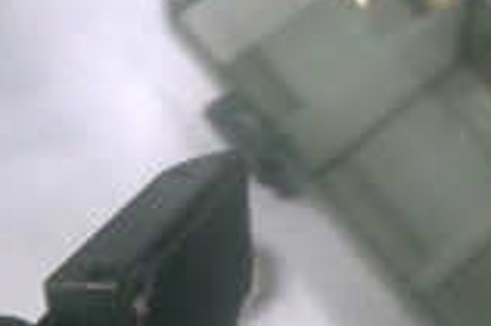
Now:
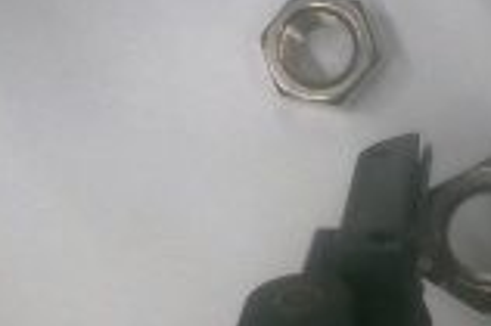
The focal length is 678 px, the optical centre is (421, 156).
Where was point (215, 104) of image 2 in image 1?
out of view
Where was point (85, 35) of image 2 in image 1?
out of view
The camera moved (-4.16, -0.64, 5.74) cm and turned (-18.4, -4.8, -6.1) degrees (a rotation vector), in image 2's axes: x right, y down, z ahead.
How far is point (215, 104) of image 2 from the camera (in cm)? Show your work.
Match in image 1: out of view, so can't triangulate
Depth ≈ 13.8 cm
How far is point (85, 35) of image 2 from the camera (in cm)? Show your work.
Match in image 1: out of view, so can't triangulate
Depth ≈ 13.9 cm
